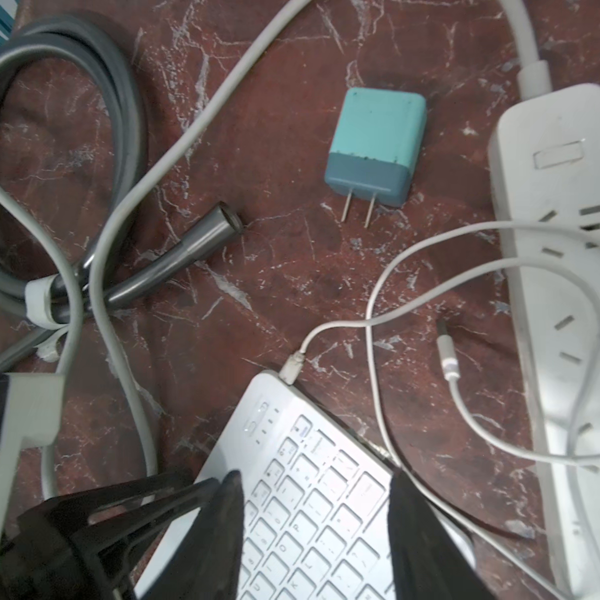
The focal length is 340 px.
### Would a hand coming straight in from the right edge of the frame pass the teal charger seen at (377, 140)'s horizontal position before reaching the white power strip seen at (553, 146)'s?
No.

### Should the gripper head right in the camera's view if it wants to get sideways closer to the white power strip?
Yes.

